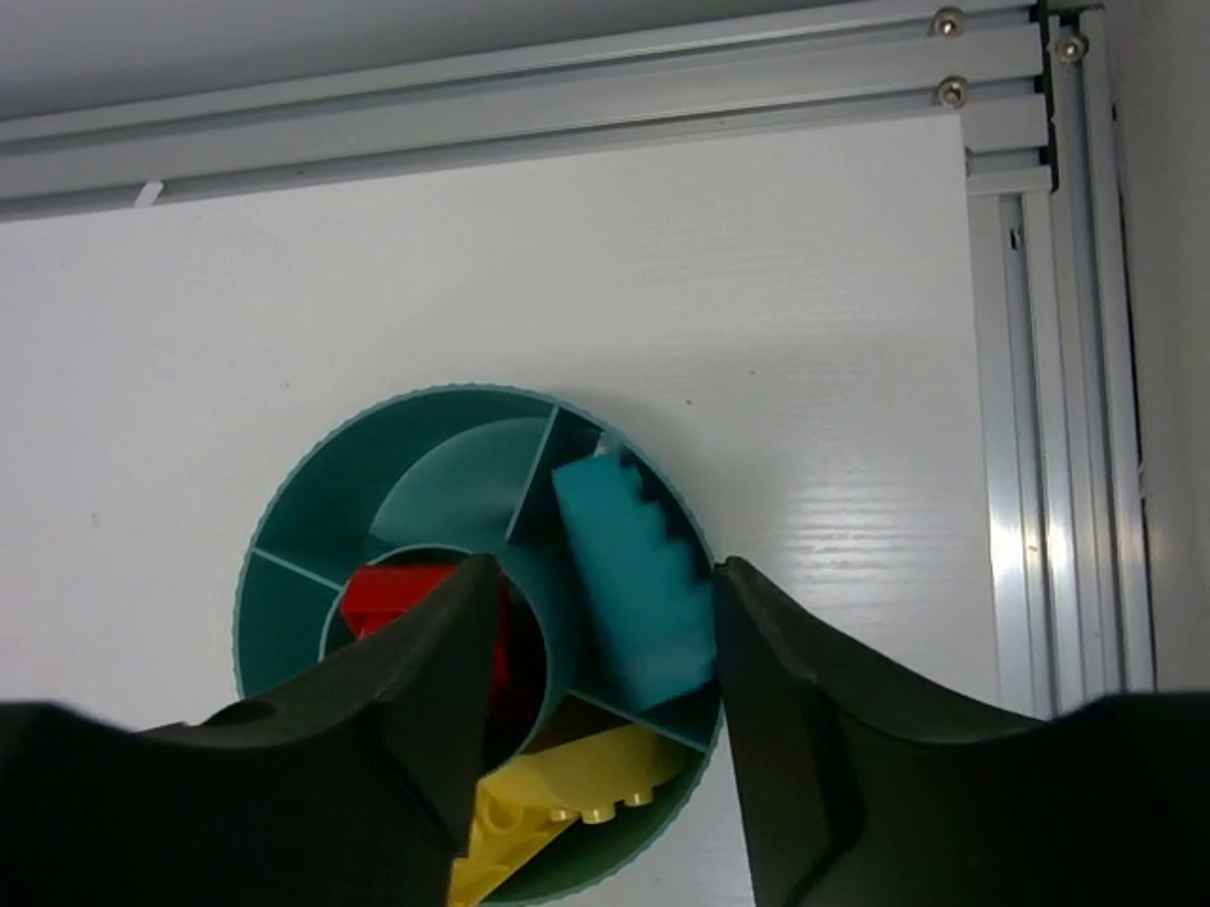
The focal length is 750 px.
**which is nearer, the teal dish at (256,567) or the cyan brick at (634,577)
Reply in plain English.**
Of the two, the teal dish at (256,567) and the cyan brick at (634,577), the one nearest the camera is the cyan brick.

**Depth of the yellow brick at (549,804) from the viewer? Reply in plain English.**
Along the camera's viewing axis, the yellow brick at (549,804) is 19.8 centimetres out.

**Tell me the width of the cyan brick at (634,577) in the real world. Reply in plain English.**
The true width of the cyan brick at (634,577) is 2.9 centimetres.

